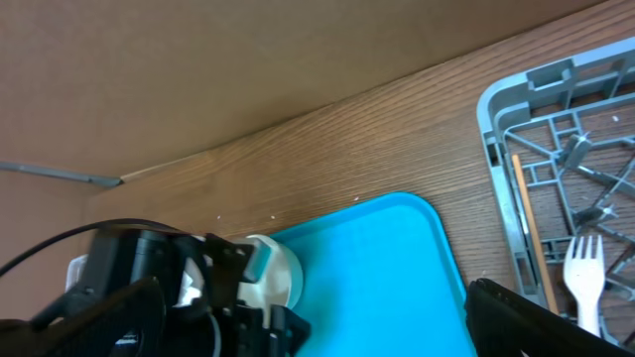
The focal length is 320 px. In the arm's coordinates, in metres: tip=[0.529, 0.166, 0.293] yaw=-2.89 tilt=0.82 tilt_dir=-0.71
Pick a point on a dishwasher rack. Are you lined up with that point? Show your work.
Dishwasher rack: pixel (516, 109)
Going straight down, the gripper lands at: (460, 261)
Error right in the picture ≈ 0.067 m
Error up in the picture ≈ 0.136 m
Picture right, in the arm's axes = (cos(yaw), sin(yaw)) = (cos(-2.89), sin(-2.89)) = (-0.969, -0.249)
Picture up, in the arm's axes = (-sin(yaw), cos(yaw)) = (0.249, -0.969)
Move = error right · picture right + error up · picture up = 0.067 · (-0.969, -0.249) + 0.136 · (0.249, -0.969) = (-0.031, -0.148) m
Target = tip + move = (0.529, 0.166) + (-0.031, -0.148) = (0.498, 0.018) m
Distance to move = √((-0.031)² + (-0.148)²) = 0.151 m
Lined up (within 0.02 m)? 0.151 ≥ 0.02, so no
